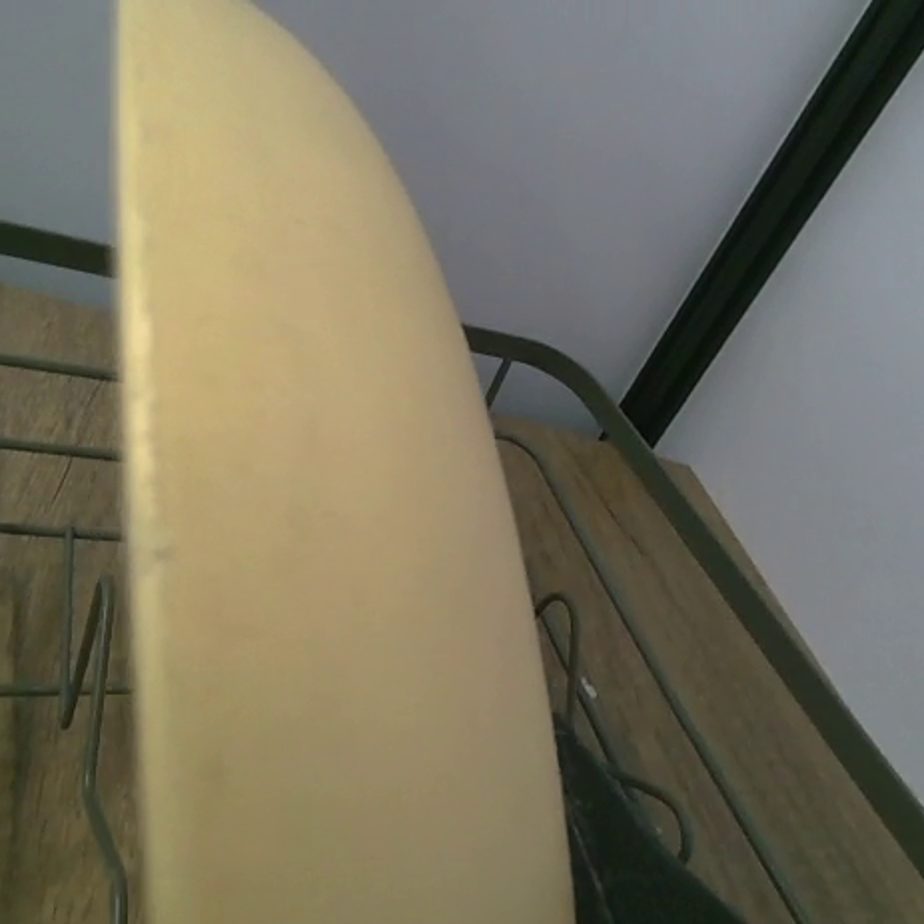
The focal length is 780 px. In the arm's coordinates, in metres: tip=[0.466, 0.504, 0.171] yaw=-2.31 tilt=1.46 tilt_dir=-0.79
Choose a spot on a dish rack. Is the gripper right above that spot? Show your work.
Dish rack: pixel (80, 687)
Where the gripper would land: below the image
Error right in the image ≈ -0.063 m
Error up in the image ≈ 0.105 m
Image right, in the arm's axes = (cos(yaw), sin(yaw)) = (cos(-2.31), sin(-2.31)) = (-0.674, -0.739)
Image up, in the arm's axes = (-sin(yaw), cos(yaw)) = (0.739, -0.674)
Move = error right × image right + error up × image up = -0.063 × (-0.674, -0.739) + 0.105 × (0.739, -0.674) = (0.120, -0.024) m
Target = tip + move = (0.466, 0.504) + (0.120, -0.024) = (0.586, 0.480) m
Distance to move = √(0.120² + (-0.024)²) = 0.122 m
Lined up (within 0.02 m)? 0.122 ≥ 0.02, so no
